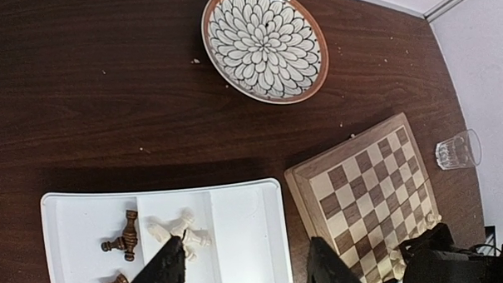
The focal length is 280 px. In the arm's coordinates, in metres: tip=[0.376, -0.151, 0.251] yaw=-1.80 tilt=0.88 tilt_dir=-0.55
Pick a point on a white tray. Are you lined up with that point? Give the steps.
White tray: at (245, 261)
Spot straight below the gripper: (172, 224)
Error right in the picture ≈ 0.092 m
Error up in the picture ≈ -0.045 m
Picture right, in the arm's axes = (cos(yaw), sin(yaw)) = (cos(-1.80), sin(-1.80)) = (-0.227, -0.974)
Picture up, in the arm's axes = (-sin(yaw), cos(yaw)) = (0.974, -0.227)
Move = error right · picture right + error up · picture up = 0.092 · (-0.227, -0.974) + (-0.045) · (0.974, -0.227) = (-0.065, -0.079) m
Goal = tip + move = (0.376, -0.151) + (-0.065, -0.079) = (0.311, -0.230) m
Distance to move = √((-0.065)² + (-0.079)²) = 0.102 m
Lined up (within 0.02 m)? 0.102 ≥ 0.02, so no
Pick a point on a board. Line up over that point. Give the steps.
Board: at (363, 195)
Spot straight below the gripper: (172, 224)
Error right in the picture ≈ 0.275 m
Error up in the picture ≈ 0.037 m
Picture right, in the arm's axes = (cos(yaw), sin(yaw)) = (cos(-1.80), sin(-1.80)) = (-0.227, -0.974)
Picture up, in the arm's axes = (-sin(yaw), cos(yaw)) = (0.974, -0.227)
Move = error right · picture right + error up · picture up = 0.275 · (-0.227, -0.974) + 0.037 · (0.974, -0.227) = (-0.026, -0.276) m
Goal = tip + move = (0.376, -0.151) + (-0.026, -0.276) = (0.350, -0.427) m
Distance to move = √((-0.026)² + (-0.276)²) = 0.277 m
Lined up before moving (within 0.02 m)? 0.277 ≥ 0.02, so no
